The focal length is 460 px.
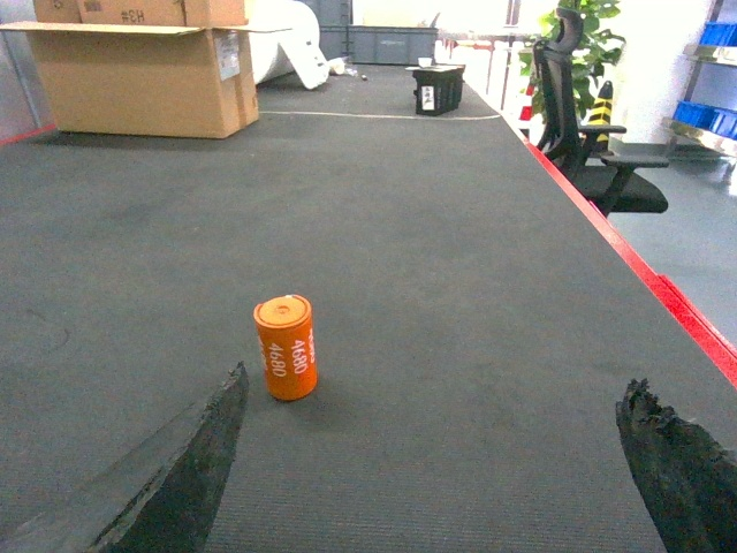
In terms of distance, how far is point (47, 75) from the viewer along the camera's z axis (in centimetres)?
111.3

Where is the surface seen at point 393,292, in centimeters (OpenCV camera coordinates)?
(1.9, 0.5, 55.0)

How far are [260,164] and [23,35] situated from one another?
0.789 m

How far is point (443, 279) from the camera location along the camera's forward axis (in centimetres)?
58.2

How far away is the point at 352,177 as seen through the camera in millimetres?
922

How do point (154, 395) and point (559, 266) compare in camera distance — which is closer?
point (154, 395)

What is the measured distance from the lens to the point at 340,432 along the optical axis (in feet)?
1.207

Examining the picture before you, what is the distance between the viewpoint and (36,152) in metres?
1.037

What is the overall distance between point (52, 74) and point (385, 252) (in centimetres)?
103.4

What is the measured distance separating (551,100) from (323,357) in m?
1.976

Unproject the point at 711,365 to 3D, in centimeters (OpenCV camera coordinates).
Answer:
(32.4, 7.6, 44.7)

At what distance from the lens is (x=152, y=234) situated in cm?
68.2

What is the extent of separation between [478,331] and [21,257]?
1.965 feet

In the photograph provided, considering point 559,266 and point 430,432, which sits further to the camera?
point 559,266

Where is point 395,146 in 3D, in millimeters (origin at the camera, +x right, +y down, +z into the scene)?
(45, -342, 1123)

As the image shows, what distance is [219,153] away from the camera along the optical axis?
3.451 ft

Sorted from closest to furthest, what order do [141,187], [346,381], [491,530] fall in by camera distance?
[491,530], [346,381], [141,187]

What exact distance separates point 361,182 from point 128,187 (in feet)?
1.420

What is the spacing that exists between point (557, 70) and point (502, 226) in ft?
4.415

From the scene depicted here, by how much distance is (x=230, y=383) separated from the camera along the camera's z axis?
0.096 metres

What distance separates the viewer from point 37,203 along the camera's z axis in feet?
2.557

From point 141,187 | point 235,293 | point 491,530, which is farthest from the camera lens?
point 141,187

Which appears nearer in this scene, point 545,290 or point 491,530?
point 491,530
